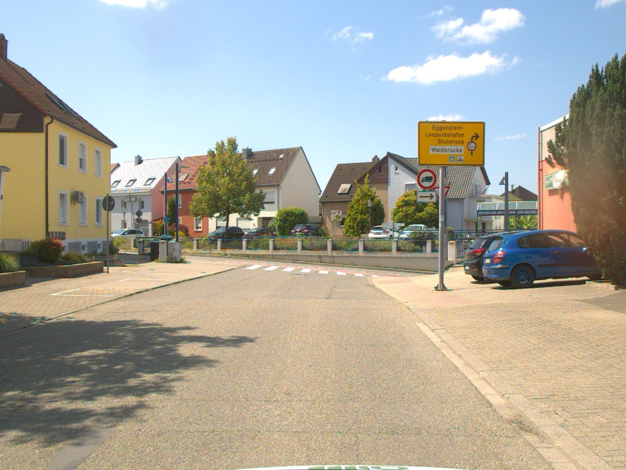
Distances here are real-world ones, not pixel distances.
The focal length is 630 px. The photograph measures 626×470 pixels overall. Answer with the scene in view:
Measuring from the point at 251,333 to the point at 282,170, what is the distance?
69.3m

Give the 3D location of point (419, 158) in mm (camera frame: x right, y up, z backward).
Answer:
(3127, 2133, -18557)

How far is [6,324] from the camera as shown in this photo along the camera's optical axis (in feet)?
38.2

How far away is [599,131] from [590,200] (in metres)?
1.91

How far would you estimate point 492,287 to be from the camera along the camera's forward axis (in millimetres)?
17857

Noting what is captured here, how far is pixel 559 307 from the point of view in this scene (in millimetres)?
11912

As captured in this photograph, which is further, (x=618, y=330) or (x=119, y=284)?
(x=119, y=284)

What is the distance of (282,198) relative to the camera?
250 ft

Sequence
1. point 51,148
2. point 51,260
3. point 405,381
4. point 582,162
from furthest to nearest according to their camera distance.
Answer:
point 51,148 → point 51,260 → point 582,162 → point 405,381

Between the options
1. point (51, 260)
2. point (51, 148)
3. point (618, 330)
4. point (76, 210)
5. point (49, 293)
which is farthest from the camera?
point (76, 210)

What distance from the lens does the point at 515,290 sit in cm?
1598

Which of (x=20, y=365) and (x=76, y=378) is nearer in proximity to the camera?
(x=76, y=378)

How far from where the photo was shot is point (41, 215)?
32332 mm

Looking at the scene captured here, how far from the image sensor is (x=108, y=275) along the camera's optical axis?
940 inches

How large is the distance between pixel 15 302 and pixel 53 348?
6.97 metres

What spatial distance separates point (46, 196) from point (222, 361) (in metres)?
28.1

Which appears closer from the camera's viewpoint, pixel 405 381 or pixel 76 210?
pixel 405 381

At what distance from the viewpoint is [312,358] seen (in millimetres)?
7723

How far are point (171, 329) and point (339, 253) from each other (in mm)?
37774

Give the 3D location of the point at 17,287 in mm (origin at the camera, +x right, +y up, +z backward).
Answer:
(-8524, -1433, -18419)

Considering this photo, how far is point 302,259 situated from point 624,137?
36.7 m

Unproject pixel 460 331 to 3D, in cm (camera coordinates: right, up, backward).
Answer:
(227, -141, -967)

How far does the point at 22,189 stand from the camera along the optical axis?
106 feet
